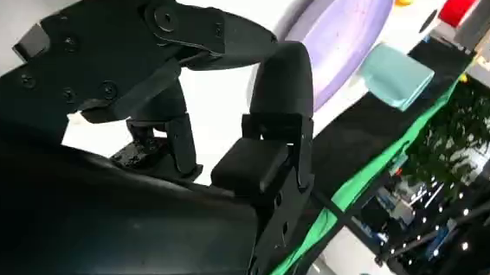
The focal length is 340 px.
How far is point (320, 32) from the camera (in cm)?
35.2
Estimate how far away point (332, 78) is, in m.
0.451
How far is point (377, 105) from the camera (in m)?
1.059
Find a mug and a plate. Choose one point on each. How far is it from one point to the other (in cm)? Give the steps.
Mug: pixel (398, 74), depth ≈ 52.5 cm
Plate: pixel (351, 15), depth ≈ 37.7 cm
Gap in the image plane ≈ 12.0 cm
Depth gap = 52.5 - 37.7 = 14.8 cm
Total distance = sqrt(gap in the image plane^2 + depth gap^2) = sqrt(12.0^2 + 14.8^2) = 19.1 cm
